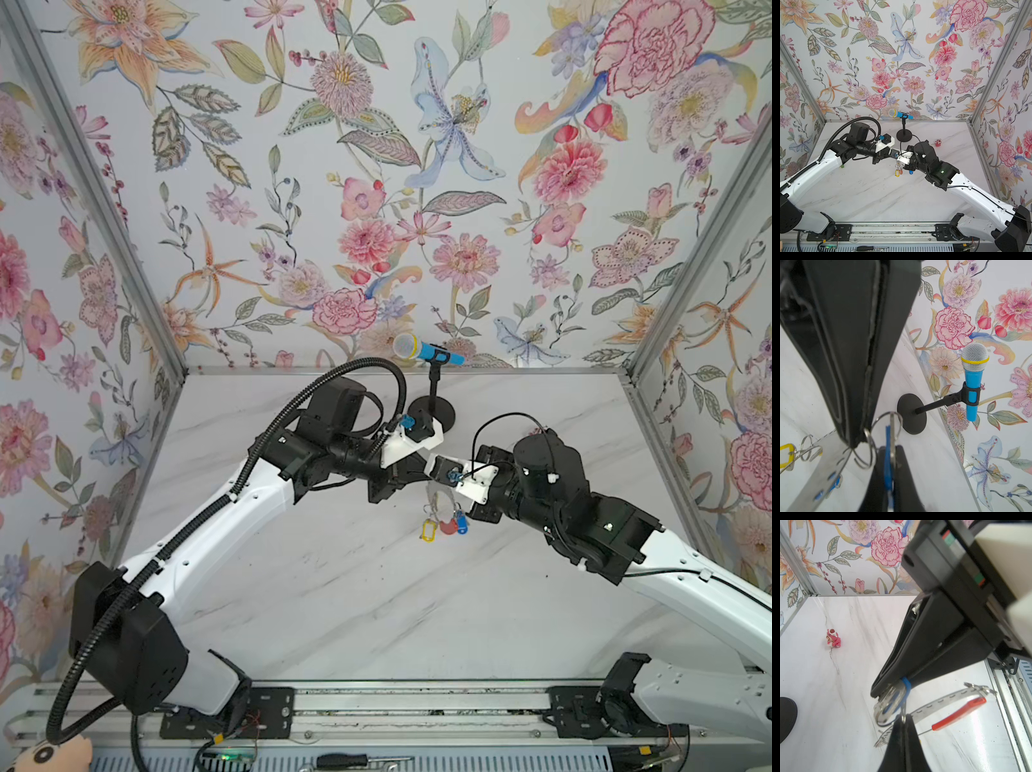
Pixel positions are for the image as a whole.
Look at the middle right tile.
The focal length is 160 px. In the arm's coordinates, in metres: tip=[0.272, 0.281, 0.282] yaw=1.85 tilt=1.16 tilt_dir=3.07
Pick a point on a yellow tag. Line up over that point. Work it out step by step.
Yellow tag: pixel (781, 457)
Spot straight below the gripper: (790, 467)
Gap right in the image ≈ -0.016 m
Gap up in the image ≈ 0.014 m
Image right, in the arm's axes = (cos(yaw), sin(yaw)) = (cos(1.85), sin(1.85)) = (-0.276, 0.961)
Image up, in the arm's axes = (-sin(yaw), cos(yaw)) = (-0.961, -0.276)
Move = gap right × image right + gap up × image up = -0.016 × (-0.276, 0.961) + 0.014 × (-0.961, -0.276) = (-0.009, -0.019) m
New position = tip + move = (0.272, 0.281) + (-0.009, -0.019) = (0.263, 0.262) m
Length of the move = √((-0.009)² + (-0.019)²) = 0.021 m
Lined up before the move (within 0.02 m)? 0.021 ≥ 0.02, so no
